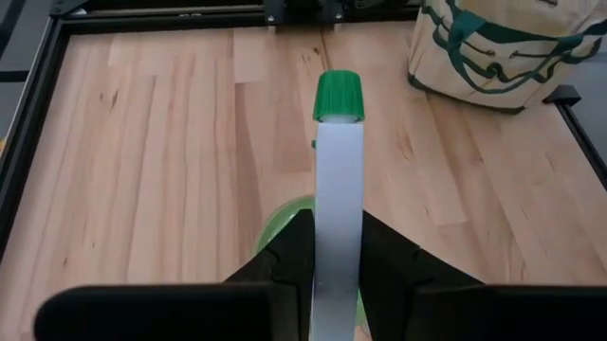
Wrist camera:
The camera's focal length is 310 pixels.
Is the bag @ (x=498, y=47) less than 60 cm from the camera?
Yes.
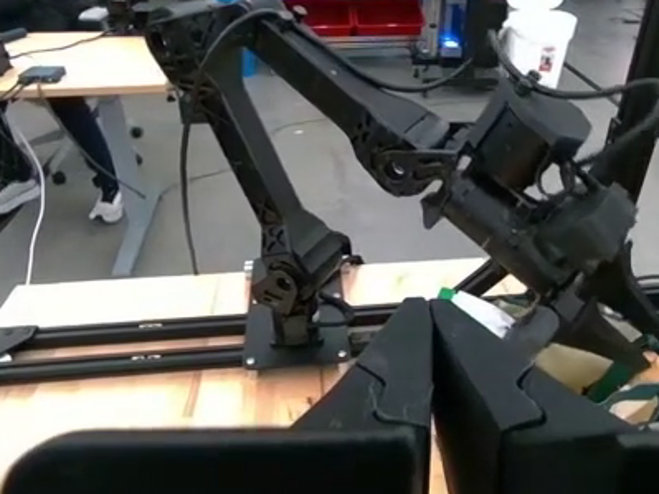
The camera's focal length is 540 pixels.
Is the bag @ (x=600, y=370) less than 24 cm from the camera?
No.
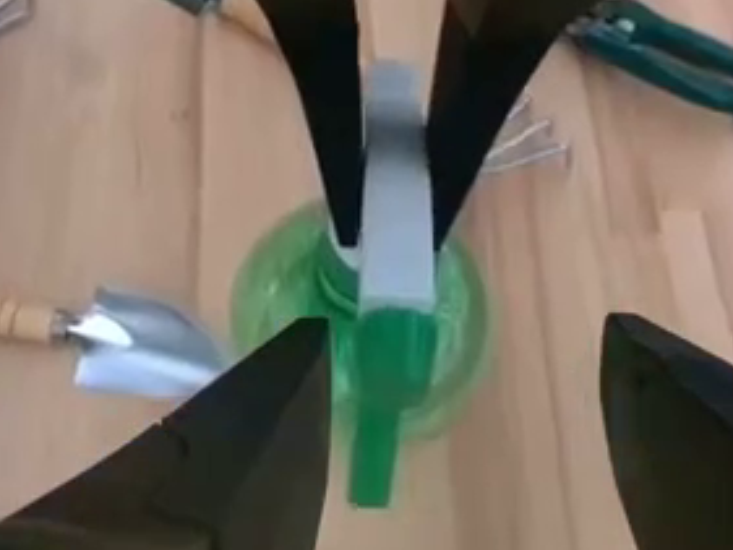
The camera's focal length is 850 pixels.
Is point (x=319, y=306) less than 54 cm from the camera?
Yes.
